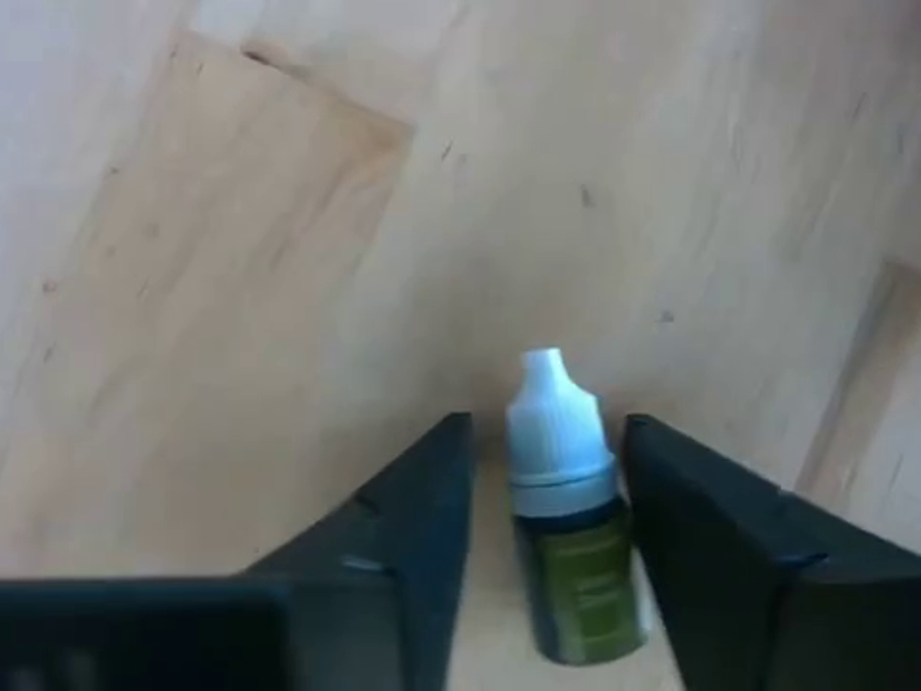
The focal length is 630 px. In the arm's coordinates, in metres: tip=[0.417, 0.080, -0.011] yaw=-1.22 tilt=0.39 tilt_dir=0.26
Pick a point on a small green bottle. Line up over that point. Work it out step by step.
Small green bottle: at (566, 509)
Going straight down, the gripper lands at: (562, 451)
Error right in the picture ≈ -0.002 m
Error up in the picture ≈ -0.006 m
Picture right, in the arm's axes = (cos(yaw), sin(yaw)) = (cos(-1.22), sin(-1.22)) = (0.344, -0.939)
Picture up, in the arm's axes = (-sin(yaw), cos(yaw)) = (0.939, 0.344)
Move = error right × picture right + error up × picture up = -0.002 × (0.344, -0.939) + (-0.006) × (0.939, 0.344) = (-0.006, 0.000) m
Goal = tip + move = (0.417, 0.080) + (-0.006, 0.000) = (0.411, 0.080) m
Length of the move = √((-0.006)² + 0.000²) = 0.006 m
Already lined up (within 0.02 m)? 0.006 < 0.02, so yes
